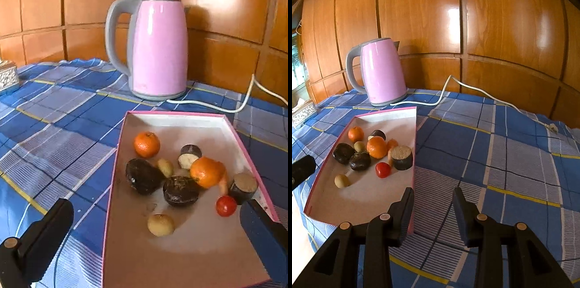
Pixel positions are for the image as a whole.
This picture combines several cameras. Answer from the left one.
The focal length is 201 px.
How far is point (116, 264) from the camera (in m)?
0.17
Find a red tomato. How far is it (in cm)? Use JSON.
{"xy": [226, 206], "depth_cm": 21.4}
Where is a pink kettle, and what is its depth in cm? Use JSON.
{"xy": [158, 48], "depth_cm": 39.6}
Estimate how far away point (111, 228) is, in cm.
19.9
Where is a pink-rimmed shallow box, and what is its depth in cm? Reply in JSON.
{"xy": [122, 142], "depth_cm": 30.5}
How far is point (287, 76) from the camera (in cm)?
46.4
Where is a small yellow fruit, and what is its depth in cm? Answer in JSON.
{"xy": [161, 224], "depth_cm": 19.2}
